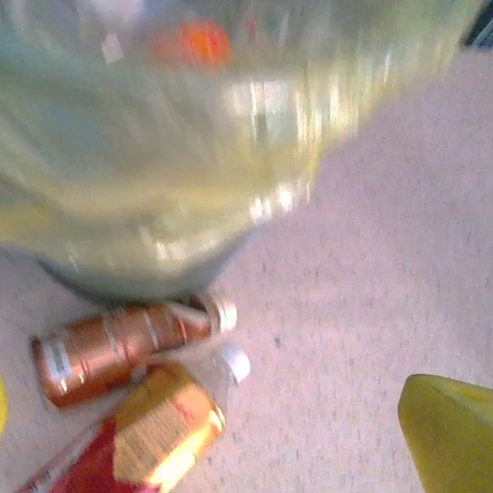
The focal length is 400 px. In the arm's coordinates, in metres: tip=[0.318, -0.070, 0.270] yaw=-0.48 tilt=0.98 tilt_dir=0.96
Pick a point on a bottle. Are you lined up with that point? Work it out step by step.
Bottle: pixel (97, 354)
Spot straight below the gripper: (147, 435)
Gap right in the image: about -0.038 m
Gap up in the image: about 0.050 m
Image right, in the arm's axes = (cos(yaw), sin(yaw)) = (cos(-0.48), sin(-0.48)) = (0.887, -0.462)
Image up, in the arm's axes = (-sin(yaw), cos(yaw)) = (0.462, 0.887)
Move = gap right * image right + gap up * image up = -0.038 * (0.887, -0.462) + 0.050 * (0.462, 0.887) = (-0.011, 0.062) m
Target = tip + move = (0.318, -0.070) + (-0.011, 0.062) = (0.307, -0.008) m
Distance to move = sqrt((-0.011)^2 + 0.062^2) = 0.063 m
Lined up (within 0.02 m)? 0.063 >= 0.02, so no
